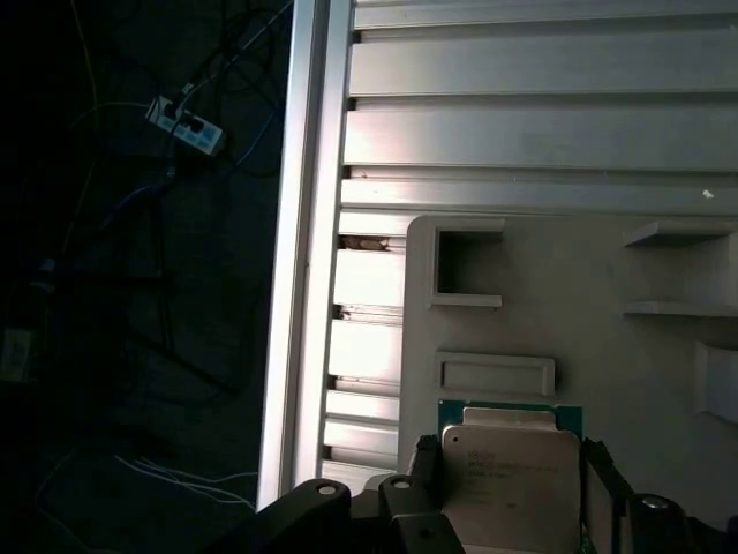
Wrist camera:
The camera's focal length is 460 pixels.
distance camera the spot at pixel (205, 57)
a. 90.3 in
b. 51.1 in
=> b.
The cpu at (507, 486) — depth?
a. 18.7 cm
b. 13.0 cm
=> b.
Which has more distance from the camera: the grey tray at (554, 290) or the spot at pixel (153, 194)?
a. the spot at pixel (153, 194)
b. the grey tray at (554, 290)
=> a.
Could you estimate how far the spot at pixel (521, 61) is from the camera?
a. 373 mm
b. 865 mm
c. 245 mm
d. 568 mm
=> c.
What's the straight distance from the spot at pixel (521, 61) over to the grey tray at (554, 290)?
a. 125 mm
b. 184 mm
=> a.
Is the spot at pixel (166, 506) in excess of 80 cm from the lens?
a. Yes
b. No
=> a.
